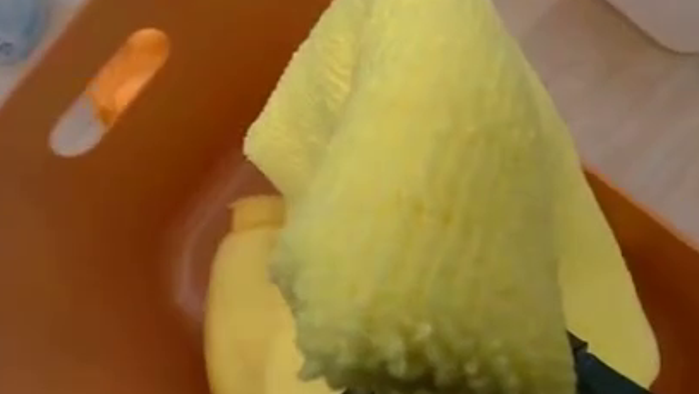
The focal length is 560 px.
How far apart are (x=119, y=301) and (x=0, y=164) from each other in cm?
8.2

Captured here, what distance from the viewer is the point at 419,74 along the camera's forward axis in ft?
0.248

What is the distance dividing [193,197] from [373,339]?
25.1cm

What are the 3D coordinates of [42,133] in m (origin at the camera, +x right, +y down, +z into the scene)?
(-0.113, -0.023, 0.218)

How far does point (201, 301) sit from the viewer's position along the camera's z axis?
0.293 meters

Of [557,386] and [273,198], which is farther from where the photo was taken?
[273,198]

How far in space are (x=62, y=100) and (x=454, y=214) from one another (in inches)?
7.62

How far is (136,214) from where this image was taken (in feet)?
0.898

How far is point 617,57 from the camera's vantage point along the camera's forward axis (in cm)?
27.6

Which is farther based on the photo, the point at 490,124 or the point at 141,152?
the point at 141,152

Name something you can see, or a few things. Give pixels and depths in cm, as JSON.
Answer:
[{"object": "yellow towel", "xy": [419, 226], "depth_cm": 6.6}]

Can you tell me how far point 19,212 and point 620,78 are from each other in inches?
10.86

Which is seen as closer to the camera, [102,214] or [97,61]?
[97,61]

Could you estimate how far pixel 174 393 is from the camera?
10.28 inches

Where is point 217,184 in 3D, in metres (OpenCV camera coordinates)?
(-0.068, -0.006, 0.301)

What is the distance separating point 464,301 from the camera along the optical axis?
0.064 metres

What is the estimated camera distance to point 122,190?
261 mm

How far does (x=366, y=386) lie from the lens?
0.206 feet
